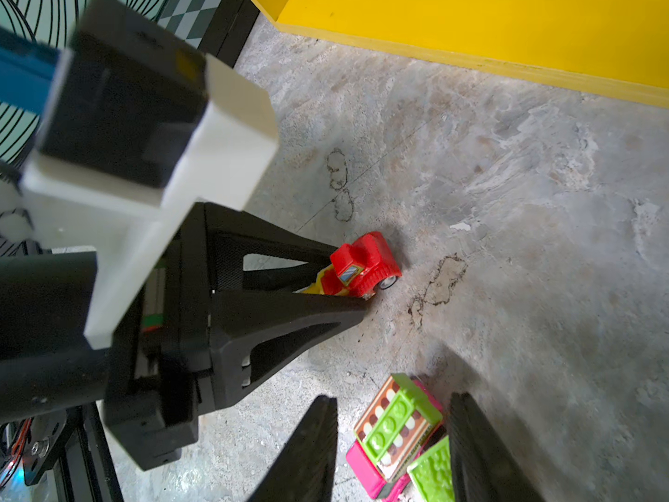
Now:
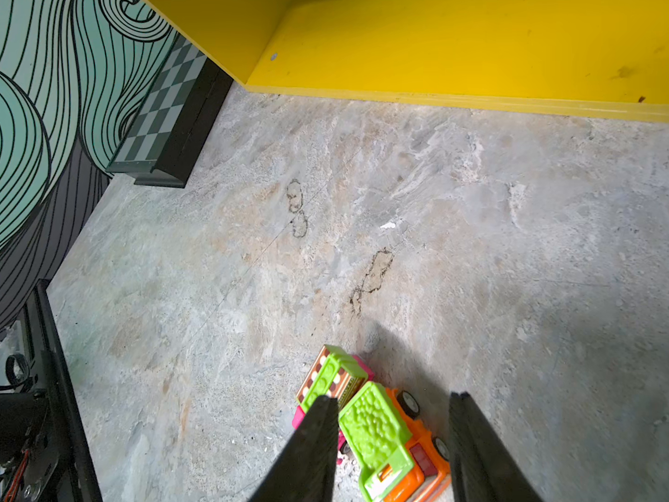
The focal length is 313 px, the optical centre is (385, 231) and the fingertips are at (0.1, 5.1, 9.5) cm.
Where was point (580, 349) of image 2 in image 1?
out of view
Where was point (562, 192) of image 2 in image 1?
out of view
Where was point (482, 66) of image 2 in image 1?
[611, 37]
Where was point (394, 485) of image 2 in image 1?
out of view
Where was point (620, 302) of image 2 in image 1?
out of view
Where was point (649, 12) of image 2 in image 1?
out of view
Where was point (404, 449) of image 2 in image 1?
out of view
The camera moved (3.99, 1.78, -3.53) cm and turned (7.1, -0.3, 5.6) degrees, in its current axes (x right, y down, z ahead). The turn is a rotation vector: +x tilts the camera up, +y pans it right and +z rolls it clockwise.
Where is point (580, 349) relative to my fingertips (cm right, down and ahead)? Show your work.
Match in image 1: out of view, so can't triangulate
Depth by eye ≈ 13.2 cm
Right of the camera ≈ 8.2 cm
Down from the camera ≈ 4.6 cm
From the fingertips = (right, down, depth) − fingertips = (8.2, 4.6, 13.2) − (0.1, 5.1, 9.5) = (8.1, -0.5, 3.7) cm
Between the fingers? no
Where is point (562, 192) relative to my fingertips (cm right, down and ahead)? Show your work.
Match in image 1: out of view, so can't triangulate
Depth by eye ≈ 15.5 cm
Right of the camera = (x − centre x) × depth / focal length = (562 − 385) × 15.5 / 313 = 8.8 cm
Down from the camera = (y − centre y) × depth / focal length = (192 − 231) × 15.5 / 313 = -1.9 cm
From the fingertips = (right, down, depth) − fingertips = (8.8, -1.9, 15.5) − (0.1, 5.1, 9.5) = (8.7, -7.0, 6.0) cm
Between the fingers? no
